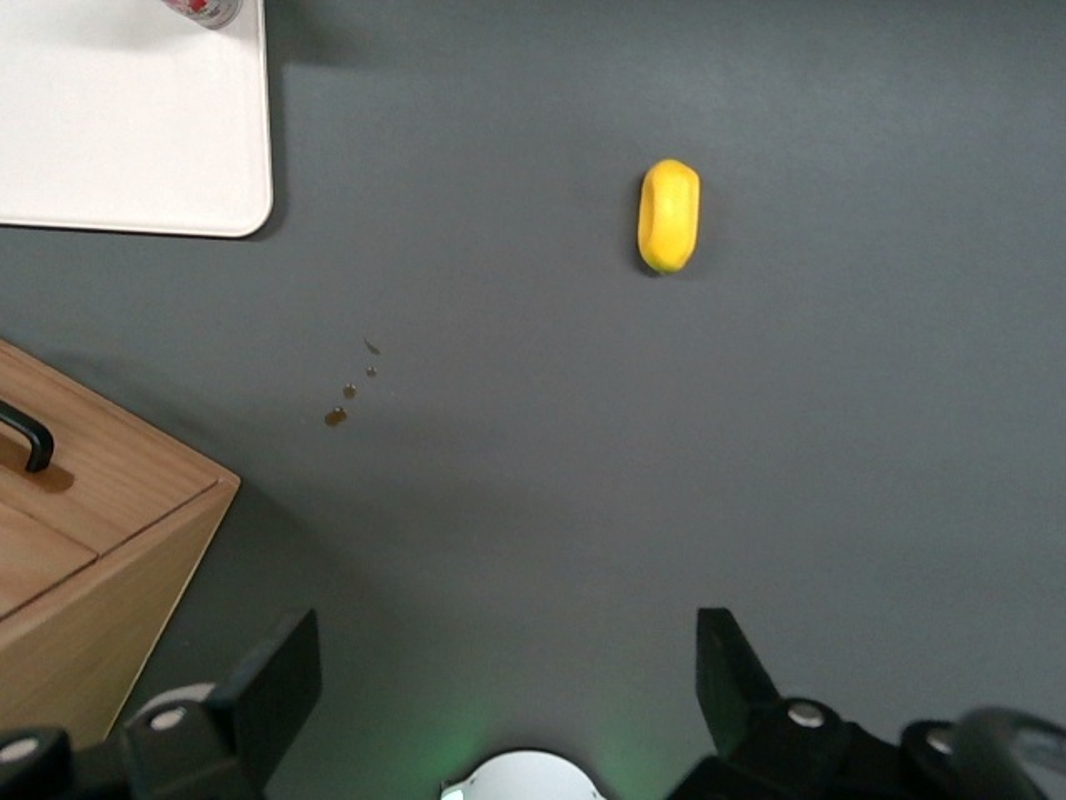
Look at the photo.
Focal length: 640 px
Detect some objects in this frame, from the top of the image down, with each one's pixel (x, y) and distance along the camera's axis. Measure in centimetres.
- white tray: [134, 115], 50.7 cm
- yellow toy fruit: [668, 220], 47.3 cm
- wooden box: [99, 545], 42.9 cm

